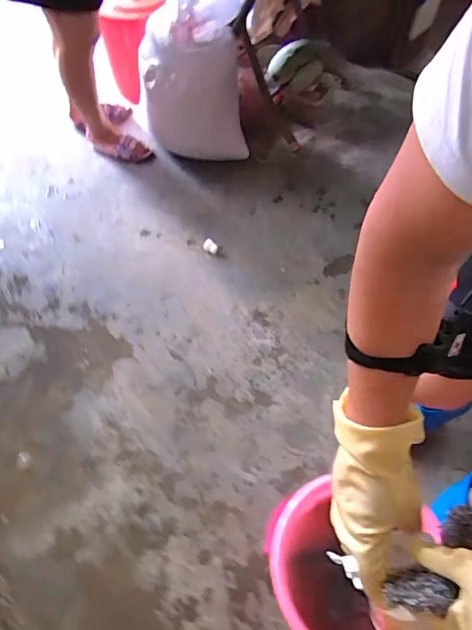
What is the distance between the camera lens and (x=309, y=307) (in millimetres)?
1367

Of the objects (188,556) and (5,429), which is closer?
(188,556)

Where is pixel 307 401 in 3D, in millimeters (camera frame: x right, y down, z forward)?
(185, 222, 1206)

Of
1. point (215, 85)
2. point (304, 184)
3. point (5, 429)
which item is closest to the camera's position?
point (5, 429)

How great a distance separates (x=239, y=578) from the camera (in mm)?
990

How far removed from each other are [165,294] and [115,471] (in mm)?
516

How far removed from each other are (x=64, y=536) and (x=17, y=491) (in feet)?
0.514

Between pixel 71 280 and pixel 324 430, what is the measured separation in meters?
0.835

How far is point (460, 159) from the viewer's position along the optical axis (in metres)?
0.256

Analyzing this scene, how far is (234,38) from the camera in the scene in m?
1.445

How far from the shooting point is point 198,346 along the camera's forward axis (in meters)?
1.287

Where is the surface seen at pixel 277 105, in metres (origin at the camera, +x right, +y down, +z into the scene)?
(0.149, -0.767, 1.665)

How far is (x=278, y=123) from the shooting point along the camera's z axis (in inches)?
66.53

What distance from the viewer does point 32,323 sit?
4.356 ft

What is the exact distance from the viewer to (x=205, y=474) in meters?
1.105

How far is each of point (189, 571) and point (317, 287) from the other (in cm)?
82.7

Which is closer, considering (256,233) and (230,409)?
(230,409)

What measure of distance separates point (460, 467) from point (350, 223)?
0.805 metres

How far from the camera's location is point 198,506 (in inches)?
42.16

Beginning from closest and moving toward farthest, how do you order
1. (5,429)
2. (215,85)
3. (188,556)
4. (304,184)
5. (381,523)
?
1. (381,523)
2. (188,556)
3. (5,429)
4. (215,85)
5. (304,184)

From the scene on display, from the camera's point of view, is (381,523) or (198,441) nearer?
(381,523)

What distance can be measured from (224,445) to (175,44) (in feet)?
3.653

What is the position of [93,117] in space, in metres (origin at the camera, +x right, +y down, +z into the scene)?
(-0.492, -0.679, 1.559)
